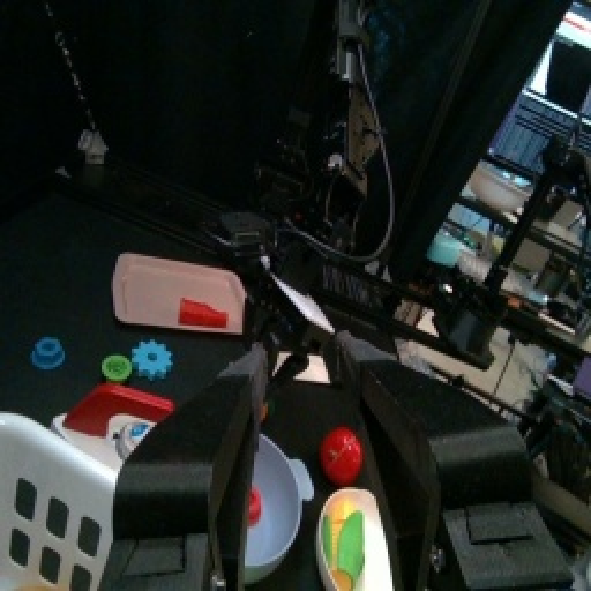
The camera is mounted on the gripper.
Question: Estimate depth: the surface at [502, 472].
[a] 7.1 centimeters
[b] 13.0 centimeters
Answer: [a]

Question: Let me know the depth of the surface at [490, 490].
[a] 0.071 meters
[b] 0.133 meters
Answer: [a]

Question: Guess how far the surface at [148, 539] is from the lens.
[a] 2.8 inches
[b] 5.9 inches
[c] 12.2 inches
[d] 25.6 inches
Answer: [a]

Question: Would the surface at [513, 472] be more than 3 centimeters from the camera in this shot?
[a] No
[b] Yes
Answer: [b]

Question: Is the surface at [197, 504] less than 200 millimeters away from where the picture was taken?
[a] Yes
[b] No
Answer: [a]

